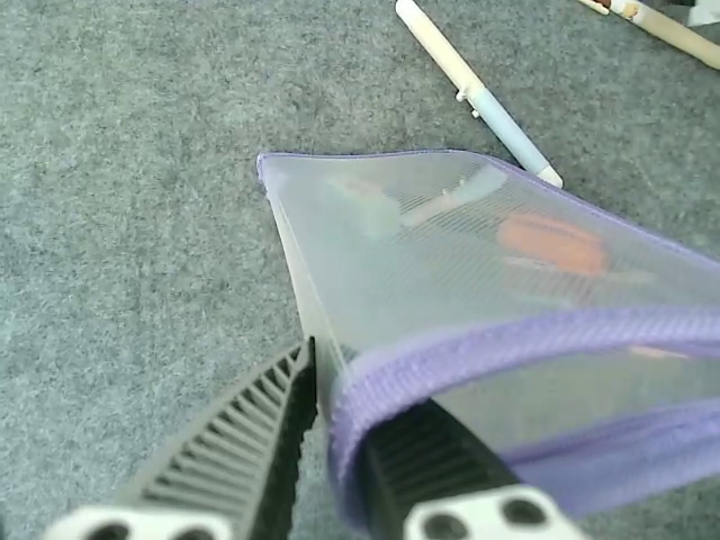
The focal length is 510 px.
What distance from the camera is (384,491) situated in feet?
0.28

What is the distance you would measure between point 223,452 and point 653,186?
0.851 feet

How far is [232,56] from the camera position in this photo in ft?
0.81

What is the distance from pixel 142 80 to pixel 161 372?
0.14m

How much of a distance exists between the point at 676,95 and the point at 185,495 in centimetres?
29.3

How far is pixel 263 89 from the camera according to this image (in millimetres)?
247

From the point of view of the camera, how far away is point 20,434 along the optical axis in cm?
23.2

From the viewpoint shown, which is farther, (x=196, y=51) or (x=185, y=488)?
(x=196, y=51)

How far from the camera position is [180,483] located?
8.4 centimetres

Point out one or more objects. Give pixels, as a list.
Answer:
- pouch (439, 259)

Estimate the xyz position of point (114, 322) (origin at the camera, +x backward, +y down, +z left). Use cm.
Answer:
(-23.8, 2.6, 11.0)

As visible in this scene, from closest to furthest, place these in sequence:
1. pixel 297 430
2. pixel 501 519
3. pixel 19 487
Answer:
1. pixel 501 519
2. pixel 297 430
3. pixel 19 487

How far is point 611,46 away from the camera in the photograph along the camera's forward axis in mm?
259

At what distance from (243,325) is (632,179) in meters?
0.21

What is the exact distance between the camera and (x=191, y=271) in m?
0.24

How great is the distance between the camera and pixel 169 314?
240mm

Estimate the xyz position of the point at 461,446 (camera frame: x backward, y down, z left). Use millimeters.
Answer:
(-94, 33, -20)

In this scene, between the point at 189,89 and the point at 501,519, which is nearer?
the point at 501,519
